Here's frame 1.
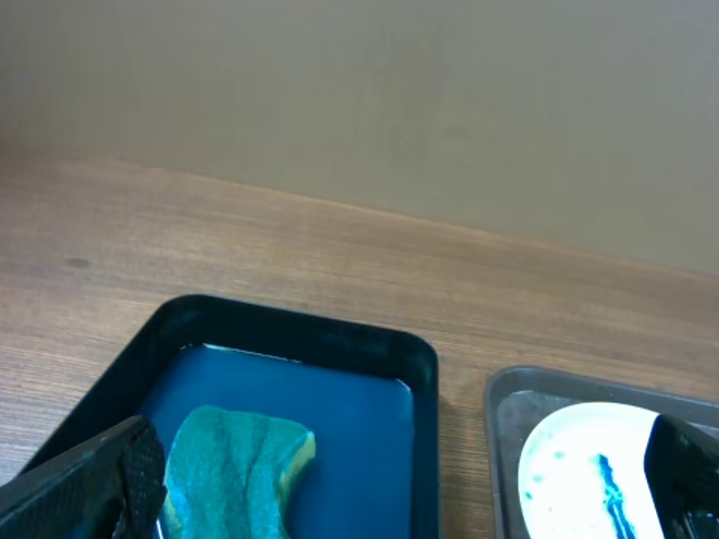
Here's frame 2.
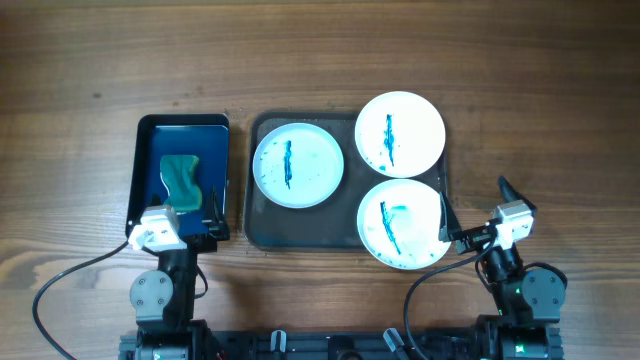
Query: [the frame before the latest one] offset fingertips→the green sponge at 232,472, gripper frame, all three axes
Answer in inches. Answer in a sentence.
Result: The gripper-frame move from the fingertips to the green sponge at 232,472 is 3.2 inches left, 4.5 inches down and 3.7 inches forward.
